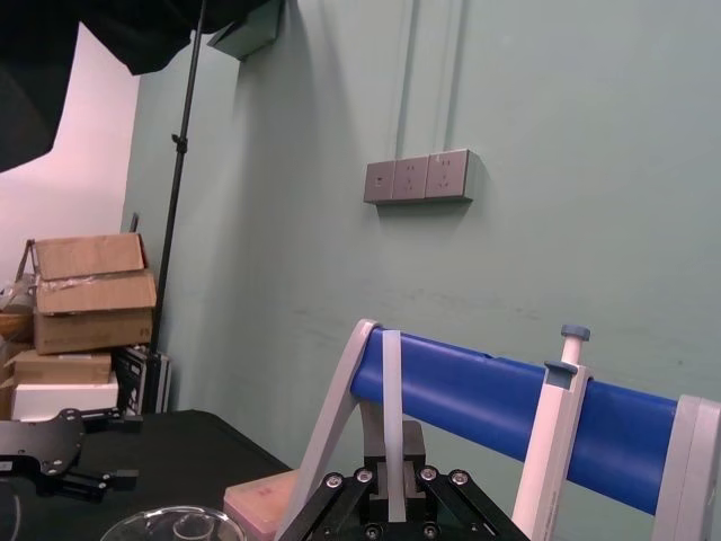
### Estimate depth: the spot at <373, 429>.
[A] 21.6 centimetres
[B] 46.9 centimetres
B

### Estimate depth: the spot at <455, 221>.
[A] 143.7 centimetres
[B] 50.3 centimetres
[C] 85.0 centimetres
C

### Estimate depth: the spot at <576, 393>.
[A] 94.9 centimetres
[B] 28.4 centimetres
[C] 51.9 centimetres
B

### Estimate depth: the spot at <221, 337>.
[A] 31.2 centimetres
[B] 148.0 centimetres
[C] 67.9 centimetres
B

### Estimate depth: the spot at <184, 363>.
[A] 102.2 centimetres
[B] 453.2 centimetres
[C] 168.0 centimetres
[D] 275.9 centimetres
C

